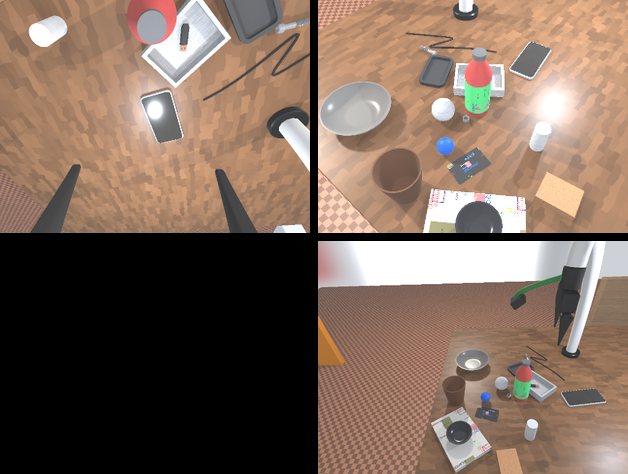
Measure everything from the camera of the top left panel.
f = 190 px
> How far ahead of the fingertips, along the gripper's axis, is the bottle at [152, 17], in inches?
4.6 inches ahead.
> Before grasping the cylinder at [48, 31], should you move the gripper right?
no
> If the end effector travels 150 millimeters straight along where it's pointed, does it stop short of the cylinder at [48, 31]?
yes
